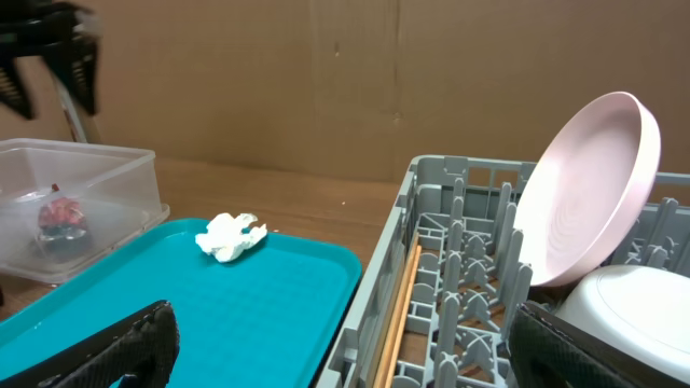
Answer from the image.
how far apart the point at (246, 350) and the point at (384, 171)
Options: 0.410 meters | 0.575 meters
0.410 meters
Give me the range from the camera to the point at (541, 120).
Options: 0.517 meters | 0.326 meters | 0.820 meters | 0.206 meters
0.517 meters
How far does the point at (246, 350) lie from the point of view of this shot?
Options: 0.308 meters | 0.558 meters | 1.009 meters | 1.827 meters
0.308 meters
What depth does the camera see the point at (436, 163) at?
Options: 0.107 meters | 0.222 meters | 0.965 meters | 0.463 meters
0.463 meters
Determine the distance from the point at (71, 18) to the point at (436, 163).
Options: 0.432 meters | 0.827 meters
0.432 meters
